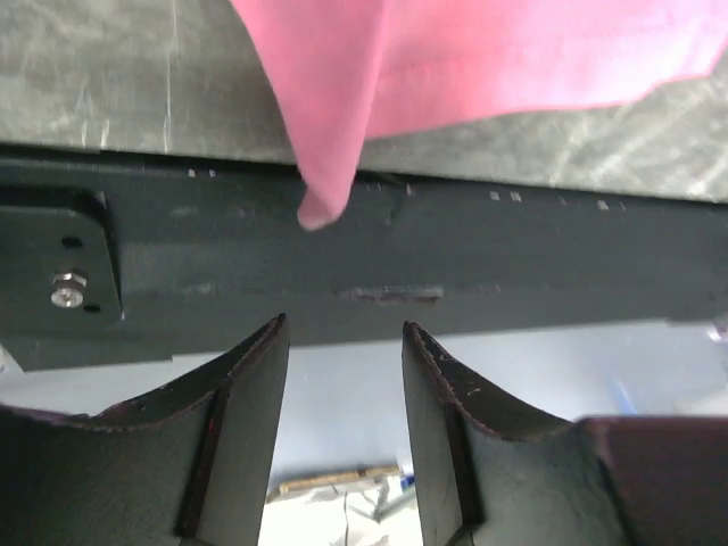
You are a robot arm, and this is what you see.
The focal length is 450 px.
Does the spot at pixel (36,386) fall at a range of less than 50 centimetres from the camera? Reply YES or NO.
YES
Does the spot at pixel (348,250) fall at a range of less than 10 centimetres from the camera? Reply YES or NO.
NO
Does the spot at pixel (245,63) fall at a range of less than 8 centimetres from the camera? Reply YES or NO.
NO
